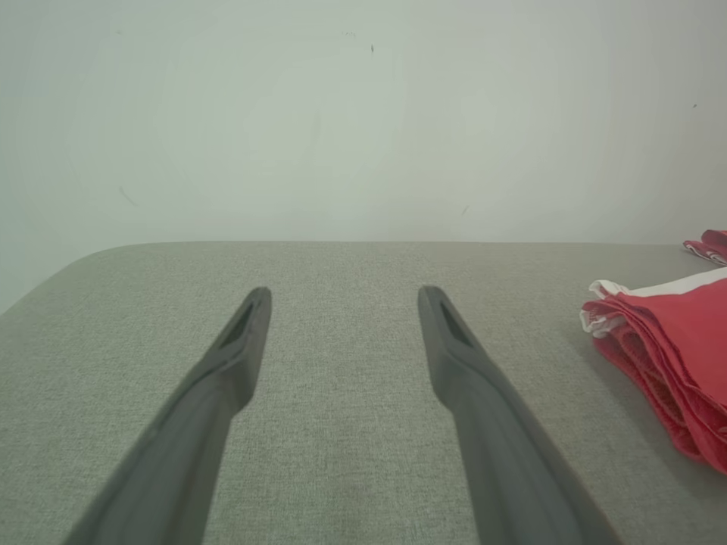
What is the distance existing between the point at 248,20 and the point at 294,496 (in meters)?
0.599

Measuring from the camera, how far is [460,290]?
0.377 meters

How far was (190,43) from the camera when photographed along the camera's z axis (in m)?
0.522

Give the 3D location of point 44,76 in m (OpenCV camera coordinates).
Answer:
(-0.474, -0.293, 0.509)

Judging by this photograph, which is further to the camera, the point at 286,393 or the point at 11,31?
the point at 11,31

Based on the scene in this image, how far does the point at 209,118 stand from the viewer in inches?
22.25

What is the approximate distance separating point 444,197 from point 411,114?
0.152m

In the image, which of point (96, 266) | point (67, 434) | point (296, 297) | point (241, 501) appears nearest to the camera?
point (241, 501)

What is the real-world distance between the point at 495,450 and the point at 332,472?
16.7 cm

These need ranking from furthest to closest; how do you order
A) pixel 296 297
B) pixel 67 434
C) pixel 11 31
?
pixel 11 31 → pixel 296 297 → pixel 67 434

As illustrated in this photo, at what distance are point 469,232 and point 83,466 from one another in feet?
2.131

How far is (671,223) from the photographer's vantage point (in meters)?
0.748

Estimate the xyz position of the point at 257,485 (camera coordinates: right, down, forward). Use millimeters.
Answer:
(-59, 120, 197)

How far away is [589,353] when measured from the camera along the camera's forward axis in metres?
0.304

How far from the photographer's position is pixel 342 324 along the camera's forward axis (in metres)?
0.318

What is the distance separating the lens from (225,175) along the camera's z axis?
60.3cm

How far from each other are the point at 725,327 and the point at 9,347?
0.564 m

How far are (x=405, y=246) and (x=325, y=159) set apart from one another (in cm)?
23.3

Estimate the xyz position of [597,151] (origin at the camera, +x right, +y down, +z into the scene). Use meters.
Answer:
(0.410, -0.213, 0.668)

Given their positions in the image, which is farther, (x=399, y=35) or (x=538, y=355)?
(x=399, y=35)

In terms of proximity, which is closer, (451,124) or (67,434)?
(67,434)

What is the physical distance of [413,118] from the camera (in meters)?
0.605

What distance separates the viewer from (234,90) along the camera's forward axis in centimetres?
55.4
